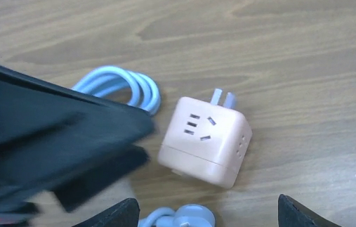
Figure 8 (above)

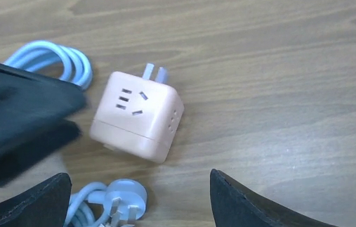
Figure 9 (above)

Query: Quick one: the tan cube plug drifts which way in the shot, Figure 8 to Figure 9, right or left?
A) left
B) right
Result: A) left
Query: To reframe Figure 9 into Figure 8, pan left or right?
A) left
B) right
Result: A) left
